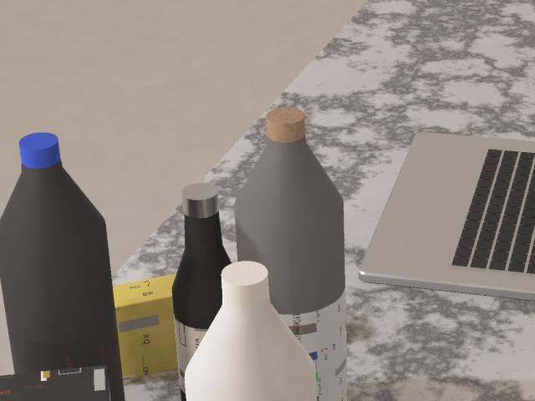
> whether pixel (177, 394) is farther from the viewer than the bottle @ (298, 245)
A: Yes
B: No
A
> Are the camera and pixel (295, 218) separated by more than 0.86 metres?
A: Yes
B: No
A
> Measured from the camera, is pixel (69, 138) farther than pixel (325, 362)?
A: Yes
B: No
A
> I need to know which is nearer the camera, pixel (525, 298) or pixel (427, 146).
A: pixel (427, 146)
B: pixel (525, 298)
B
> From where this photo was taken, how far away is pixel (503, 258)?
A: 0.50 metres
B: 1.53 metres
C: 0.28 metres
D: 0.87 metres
B
